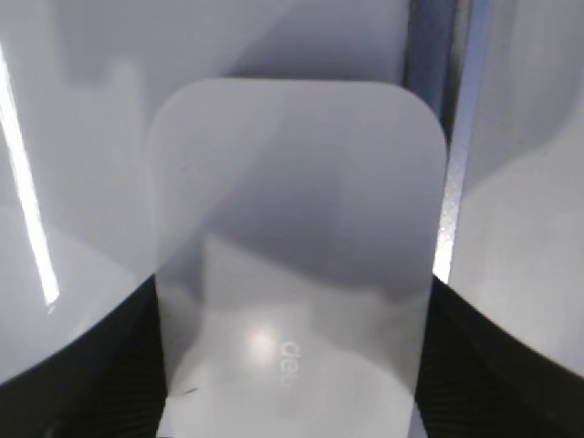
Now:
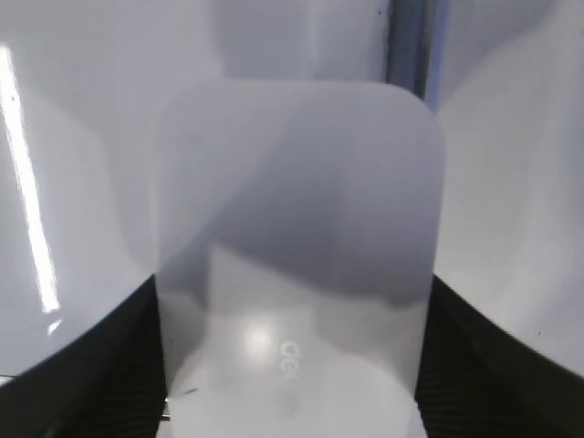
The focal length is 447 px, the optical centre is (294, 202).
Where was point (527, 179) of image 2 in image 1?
out of view
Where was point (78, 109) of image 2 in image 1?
out of view
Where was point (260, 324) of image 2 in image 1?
moved
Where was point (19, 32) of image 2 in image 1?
out of view
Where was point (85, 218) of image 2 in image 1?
[2, 236]
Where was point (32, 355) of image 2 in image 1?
out of view
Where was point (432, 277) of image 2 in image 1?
on the gripper
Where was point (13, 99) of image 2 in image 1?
out of view
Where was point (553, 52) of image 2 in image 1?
out of view
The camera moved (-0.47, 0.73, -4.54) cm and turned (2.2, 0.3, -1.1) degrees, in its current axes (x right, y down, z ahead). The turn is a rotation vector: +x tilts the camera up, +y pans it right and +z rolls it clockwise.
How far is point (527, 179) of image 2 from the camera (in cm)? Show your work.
Same point in image 1: out of view, so can't triangulate
Depth by eye ≈ 17.3 cm
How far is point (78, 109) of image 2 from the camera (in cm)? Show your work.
Same point in image 1: out of view, so can't triangulate
Depth by eye ≈ 16.3 cm
